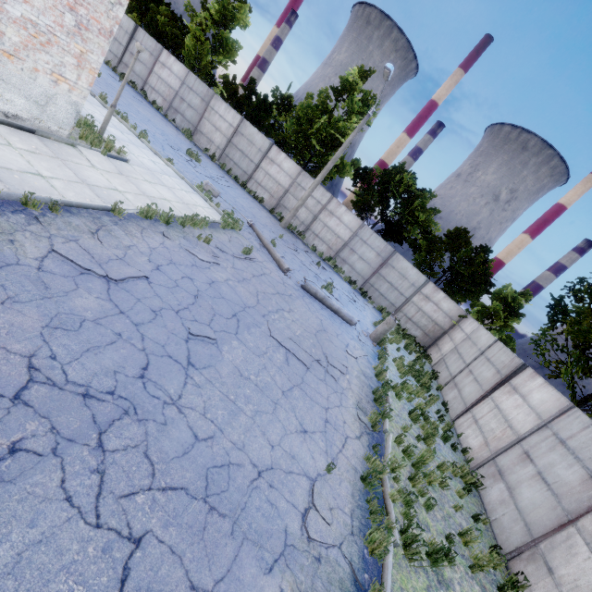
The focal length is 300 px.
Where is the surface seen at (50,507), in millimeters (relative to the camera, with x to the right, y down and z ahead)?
(-2274, 1957, 2740)

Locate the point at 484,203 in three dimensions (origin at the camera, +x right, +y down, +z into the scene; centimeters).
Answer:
(4797, -2346, 7544)

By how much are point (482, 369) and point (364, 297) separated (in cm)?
847

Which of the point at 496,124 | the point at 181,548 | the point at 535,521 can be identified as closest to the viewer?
the point at 181,548

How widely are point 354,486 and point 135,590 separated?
3.94 meters

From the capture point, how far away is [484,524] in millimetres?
7770

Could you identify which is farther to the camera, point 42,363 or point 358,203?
point 358,203

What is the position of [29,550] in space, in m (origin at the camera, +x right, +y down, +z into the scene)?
(-2.22, 2.12, 2.46)

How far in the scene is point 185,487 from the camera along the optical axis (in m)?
3.64

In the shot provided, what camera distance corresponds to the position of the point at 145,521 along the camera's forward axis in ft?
10.3

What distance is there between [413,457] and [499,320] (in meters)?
15.8

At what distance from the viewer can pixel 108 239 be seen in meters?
6.31

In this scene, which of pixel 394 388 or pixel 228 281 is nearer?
pixel 228 281

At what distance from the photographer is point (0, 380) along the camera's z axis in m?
3.22

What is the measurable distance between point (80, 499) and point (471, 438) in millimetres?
12201

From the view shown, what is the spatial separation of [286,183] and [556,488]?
20435mm

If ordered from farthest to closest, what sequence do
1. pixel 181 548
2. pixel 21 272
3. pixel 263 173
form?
pixel 263 173 > pixel 21 272 > pixel 181 548

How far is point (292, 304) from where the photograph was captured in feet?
35.0

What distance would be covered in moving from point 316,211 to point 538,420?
54.8 feet

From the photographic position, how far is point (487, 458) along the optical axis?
964 cm

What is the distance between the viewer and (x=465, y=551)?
6398mm

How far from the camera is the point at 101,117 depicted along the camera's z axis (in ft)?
40.5

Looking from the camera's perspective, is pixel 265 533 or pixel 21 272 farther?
pixel 21 272
